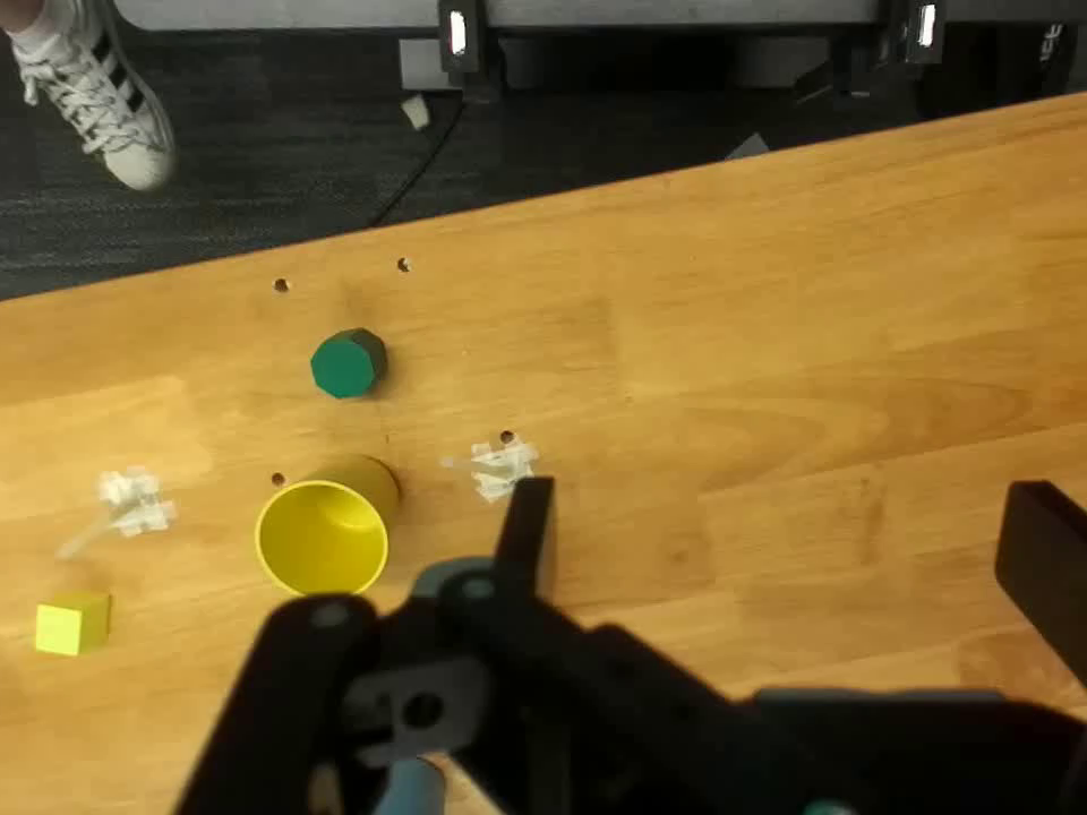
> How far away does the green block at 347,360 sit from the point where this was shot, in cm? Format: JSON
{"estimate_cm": 51.0}
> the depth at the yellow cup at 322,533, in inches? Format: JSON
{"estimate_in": 21.9}
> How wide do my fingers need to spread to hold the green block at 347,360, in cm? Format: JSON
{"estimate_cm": 4.5}
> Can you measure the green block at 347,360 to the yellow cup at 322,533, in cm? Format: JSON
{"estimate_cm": 12.6}
